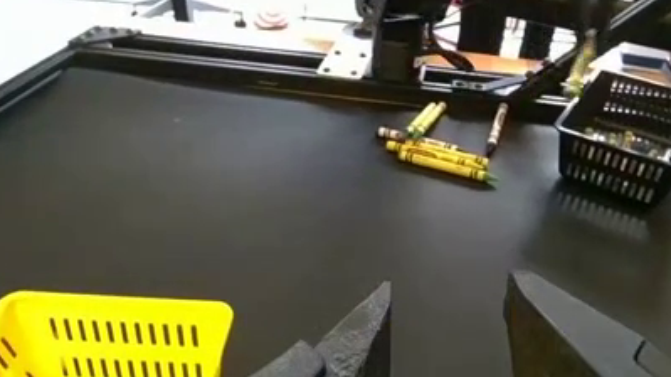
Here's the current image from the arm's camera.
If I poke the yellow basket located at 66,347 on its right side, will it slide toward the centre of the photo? no
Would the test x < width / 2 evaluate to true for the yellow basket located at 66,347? yes
